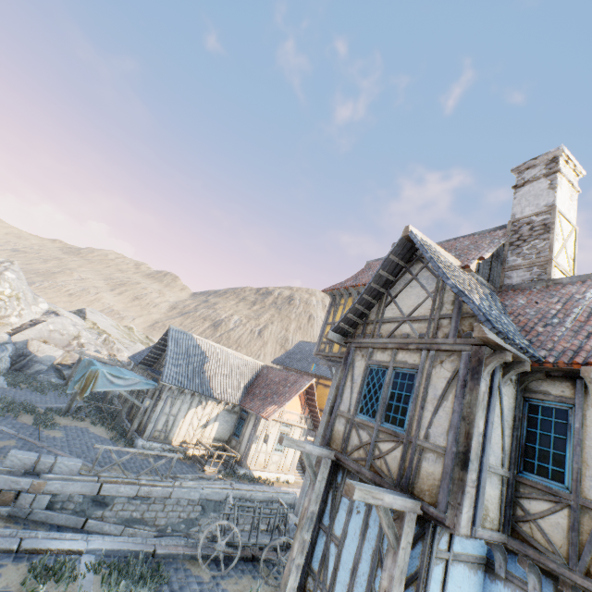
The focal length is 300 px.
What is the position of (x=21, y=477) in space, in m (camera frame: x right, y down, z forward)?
(-8.57, 5.68, 9.25)

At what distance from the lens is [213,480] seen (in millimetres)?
14234

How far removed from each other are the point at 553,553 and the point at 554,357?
293cm

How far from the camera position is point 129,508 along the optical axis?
1121cm

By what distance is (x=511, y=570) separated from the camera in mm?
5137

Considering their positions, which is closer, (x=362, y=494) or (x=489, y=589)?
(x=362, y=494)

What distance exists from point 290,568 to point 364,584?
184 centimetres

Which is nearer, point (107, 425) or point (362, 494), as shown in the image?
point (362, 494)

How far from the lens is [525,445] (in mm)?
5227

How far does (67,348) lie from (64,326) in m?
2.21

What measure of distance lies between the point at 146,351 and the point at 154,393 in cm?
756

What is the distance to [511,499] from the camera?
504 cm

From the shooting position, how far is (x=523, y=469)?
511 centimetres

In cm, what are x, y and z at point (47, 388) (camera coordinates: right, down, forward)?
(-1665, 623, 1984)

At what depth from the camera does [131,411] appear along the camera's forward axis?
1809 centimetres

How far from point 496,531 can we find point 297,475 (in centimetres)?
1753

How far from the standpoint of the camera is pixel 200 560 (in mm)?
8023

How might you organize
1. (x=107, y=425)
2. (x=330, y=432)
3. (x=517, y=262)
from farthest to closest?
1. (x=107, y=425)
2. (x=517, y=262)
3. (x=330, y=432)

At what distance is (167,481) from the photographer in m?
12.2

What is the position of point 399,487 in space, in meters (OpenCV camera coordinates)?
(1.96, 3.62, 5.61)

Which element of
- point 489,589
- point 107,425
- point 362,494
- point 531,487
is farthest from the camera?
point 107,425

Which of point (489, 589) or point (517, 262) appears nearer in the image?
point (489, 589)

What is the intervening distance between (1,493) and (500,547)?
1316 centimetres
